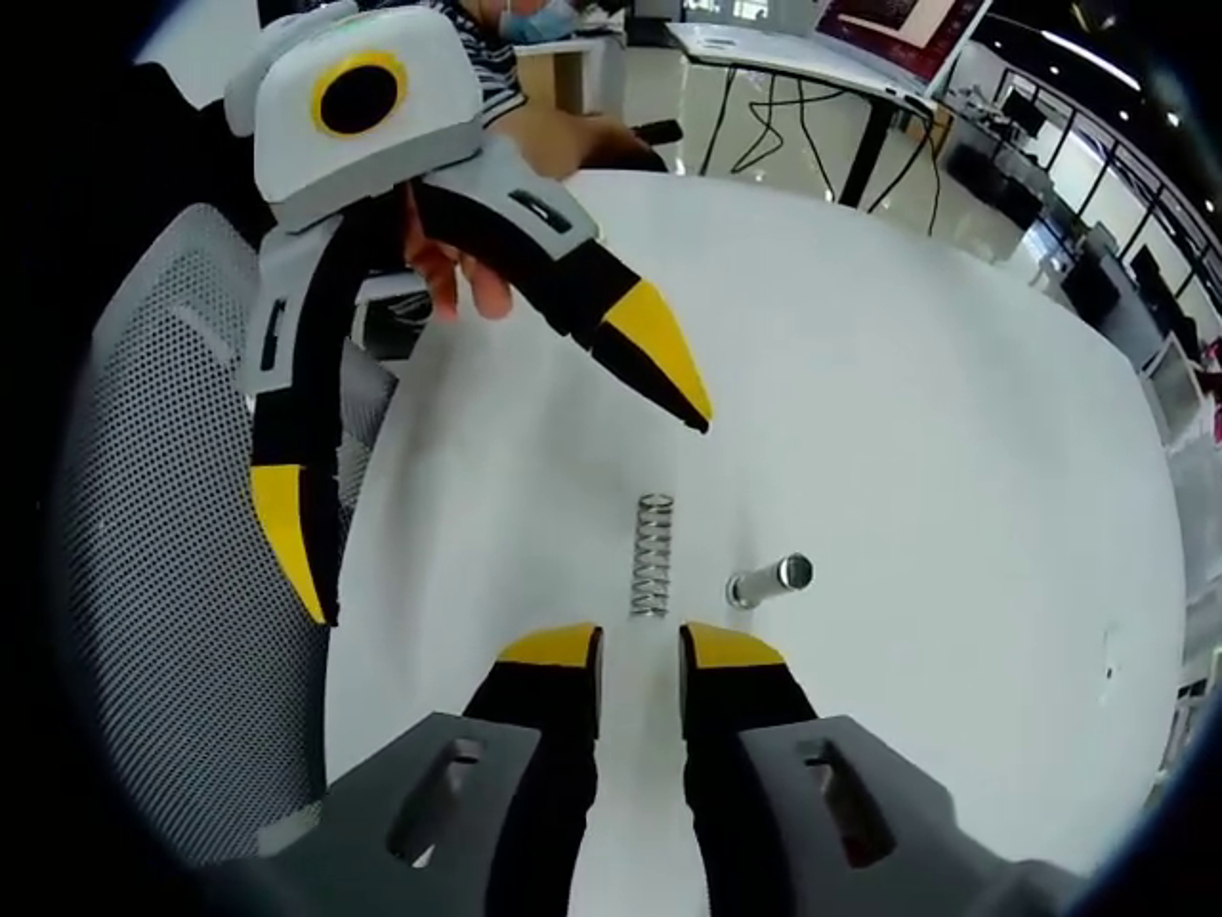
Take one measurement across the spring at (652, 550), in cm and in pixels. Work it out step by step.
Physical size: about 5.3 cm
Endpoints: (649, 613), (655, 493)
Apparent size = sqrt((655 - 649)^2 + (613 - 493)^2) = 120 px
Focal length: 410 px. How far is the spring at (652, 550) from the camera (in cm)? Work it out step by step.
Distance = focal length * physical size / apparent size = 410 * 5.3 / 120 = 18.1 cm
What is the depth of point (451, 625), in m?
0.154
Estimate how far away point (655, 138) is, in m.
0.491
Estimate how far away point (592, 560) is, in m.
0.169
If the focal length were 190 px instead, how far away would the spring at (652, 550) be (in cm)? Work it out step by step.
Distance = focal length * physical size / apparent size = 190 * 5.3 / 120 = 8.4 cm
